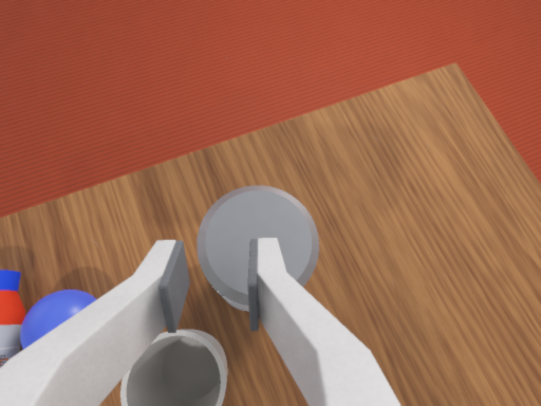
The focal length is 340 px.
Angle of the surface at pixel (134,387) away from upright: 1 deg
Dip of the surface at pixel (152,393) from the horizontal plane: 87 deg
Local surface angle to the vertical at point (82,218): 90 deg
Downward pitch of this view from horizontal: 71 deg
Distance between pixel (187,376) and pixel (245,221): 155 millimetres
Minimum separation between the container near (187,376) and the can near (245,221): 23 millimetres
